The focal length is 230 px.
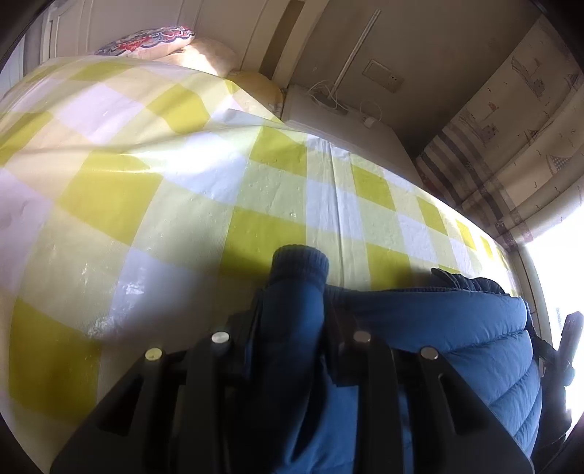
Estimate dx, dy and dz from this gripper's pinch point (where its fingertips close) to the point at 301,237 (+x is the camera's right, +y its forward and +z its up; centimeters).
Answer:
(0.7, 3.4, 3.7)

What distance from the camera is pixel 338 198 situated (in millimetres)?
202

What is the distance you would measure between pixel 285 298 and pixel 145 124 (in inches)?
6.22

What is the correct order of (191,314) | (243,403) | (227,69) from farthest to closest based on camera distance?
1. (227,69)
2. (191,314)
3. (243,403)

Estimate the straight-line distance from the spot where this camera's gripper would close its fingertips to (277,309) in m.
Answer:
0.039

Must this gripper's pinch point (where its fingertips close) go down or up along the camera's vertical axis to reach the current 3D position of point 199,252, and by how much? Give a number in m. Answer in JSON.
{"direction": "up", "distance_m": 0.027}

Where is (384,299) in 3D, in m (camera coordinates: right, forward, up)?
(0.063, 0.140, -0.040)

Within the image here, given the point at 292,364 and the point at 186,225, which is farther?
the point at 186,225

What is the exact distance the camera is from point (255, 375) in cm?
7.3

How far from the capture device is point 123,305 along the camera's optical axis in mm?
90

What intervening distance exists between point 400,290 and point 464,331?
2.60 inches

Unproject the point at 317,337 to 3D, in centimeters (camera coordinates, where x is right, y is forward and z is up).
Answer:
(1.0, 8.5, -4.0)

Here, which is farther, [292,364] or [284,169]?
[284,169]

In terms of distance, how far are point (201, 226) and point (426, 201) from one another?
1.001 feet

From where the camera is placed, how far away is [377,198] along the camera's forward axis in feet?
0.758

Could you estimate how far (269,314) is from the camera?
3.64 inches

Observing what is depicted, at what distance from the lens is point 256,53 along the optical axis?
0.609m

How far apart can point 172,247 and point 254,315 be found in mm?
68

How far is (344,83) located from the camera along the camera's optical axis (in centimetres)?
72.9

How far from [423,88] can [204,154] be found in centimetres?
100.6

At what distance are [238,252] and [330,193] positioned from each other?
0.107 meters

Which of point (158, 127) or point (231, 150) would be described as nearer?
point (158, 127)

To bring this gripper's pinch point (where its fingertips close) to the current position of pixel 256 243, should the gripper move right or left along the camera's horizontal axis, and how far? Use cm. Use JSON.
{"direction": "left", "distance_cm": 2.3}

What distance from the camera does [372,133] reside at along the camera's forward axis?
2.332 feet

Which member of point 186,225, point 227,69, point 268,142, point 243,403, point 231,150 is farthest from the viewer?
point 227,69

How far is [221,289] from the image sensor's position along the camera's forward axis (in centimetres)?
12.3

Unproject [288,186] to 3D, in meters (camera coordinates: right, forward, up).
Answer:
(-0.002, 0.188, 0.046)
